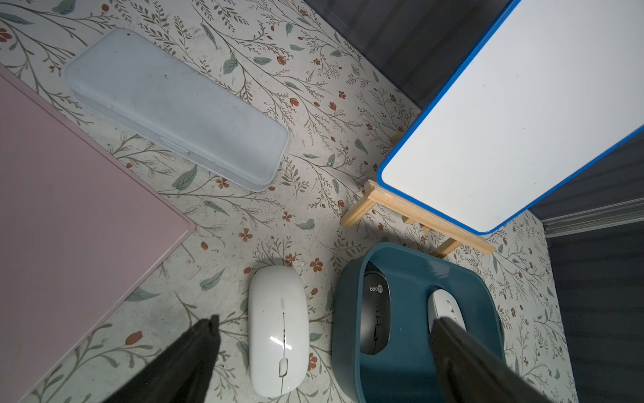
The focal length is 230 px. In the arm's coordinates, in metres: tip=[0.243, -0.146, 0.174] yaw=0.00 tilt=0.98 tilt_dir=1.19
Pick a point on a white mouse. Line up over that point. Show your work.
White mouse: at (278, 309)
Going straight down, the gripper lands at: (240, 316)
Error right in the image: about 0.028 m
Error up in the image: about 0.006 m
Image right, in the arm's axes = (cos(yaw), sin(yaw)) = (cos(0.00), sin(0.00)) = (1.000, 0.000)
Image up, in the arm's axes = (-sin(yaw), cos(yaw)) = (0.000, 1.000)
Move = error right * image right + error up * image up = 0.028 * (1.000, 0.000) + 0.006 * (0.000, 1.000) = (0.028, 0.006) m
New position = tip + move = (0.243, -0.146) + (0.028, 0.006) = (0.271, -0.140) m
Distance to move = sqrt(0.028^2 + 0.006^2) = 0.029 m
Already lined up (within 0.02 m)? 0.029 >= 0.02, so no
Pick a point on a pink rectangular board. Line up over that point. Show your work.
Pink rectangular board: at (90, 230)
Going straight down, the gripper lands at: (240, 316)
Error right in the image: about -0.133 m
Error up in the image: about 0.064 m
Image right, in the arm's axes = (cos(yaw), sin(yaw)) = (cos(0.00), sin(0.00)) = (1.000, 0.000)
Image up, in the arm's axes = (-sin(yaw), cos(yaw)) = (0.000, 1.000)
Move = error right * image right + error up * image up = -0.133 * (1.000, 0.000) + 0.064 * (0.000, 1.000) = (-0.133, 0.064) m
New position = tip + move = (0.243, -0.146) + (-0.133, 0.064) = (0.110, -0.082) m
Distance to move = sqrt((-0.133)^2 + 0.064^2) = 0.148 m
Already lined up (within 0.02 m)? 0.148 >= 0.02, so no
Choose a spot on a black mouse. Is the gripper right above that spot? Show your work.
Black mouse: at (376, 304)
Going straight down, the gripper lands at: (240, 316)
Error right in the image: about 0.149 m
Error up in the image: about 0.011 m
Image right, in the arm's axes = (cos(yaw), sin(yaw)) = (cos(0.00), sin(0.00)) = (1.000, 0.000)
Image up, in the arm's axes = (-sin(yaw), cos(yaw)) = (0.000, 1.000)
Move = error right * image right + error up * image up = 0.149 * (1.000, 0.000) + 0.011 * (0.000, 1.000) = (0.149, 0.011) m
New position = tip + move = (0.243, -0.146) + (0.149, 0.011) = (0.392, -0.135) m
Distance to move = sqrt(0.149^2 + 0.011^2) = 0.149 m
Lined up (within 0.02 m)? 0.149 >= 0.02, so no
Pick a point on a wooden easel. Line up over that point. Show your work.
Wooden easel: at (376, 195)
Going straight down, the gripper lands at: (240, 316)
Error right in the image: about 0.115 m
Error up in the image: about 0.116 m
Image right, in the arm's axes = (cos(yaw), sin(yaw)) = (cos(0.00), sin(0.00)) = (1.000, 0.000)
Image up, in the arm's axes = (-sin(yaw), cos(yaw)) = (0.000, 1.000)
Move = error right * image right + error up * image up = 0.115 * (1.000, 0.000) + 0.116 * (0.000, 1.000) = (0.115, 0.116) m
New position = tip + move = (0.243, -0.146) + (0.115, 0.116) = (0.358, -0.030) m
Distance to move = sqrt(0.115^2 + 0.116^2) = 0.163 m
Already lined up (within 0.02 m)? 0.163 >= 0.02, so no
